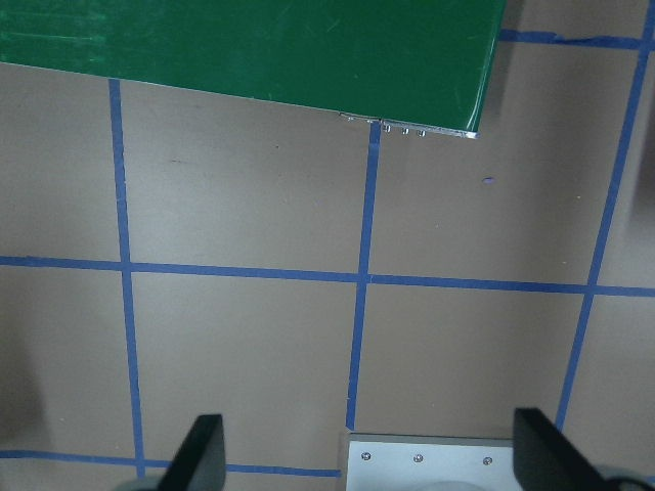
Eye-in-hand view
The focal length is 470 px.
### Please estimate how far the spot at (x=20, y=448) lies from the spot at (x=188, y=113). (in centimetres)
44.6 centimetres

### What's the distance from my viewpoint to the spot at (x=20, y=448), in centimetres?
55.2 centimetres

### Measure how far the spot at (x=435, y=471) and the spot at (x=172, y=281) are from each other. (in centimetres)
36.8 centimetres

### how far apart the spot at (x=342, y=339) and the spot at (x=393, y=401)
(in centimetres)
9.7 centimetres

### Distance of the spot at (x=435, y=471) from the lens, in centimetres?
54.9 centimetres

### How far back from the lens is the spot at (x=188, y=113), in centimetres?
44.1 centimetres

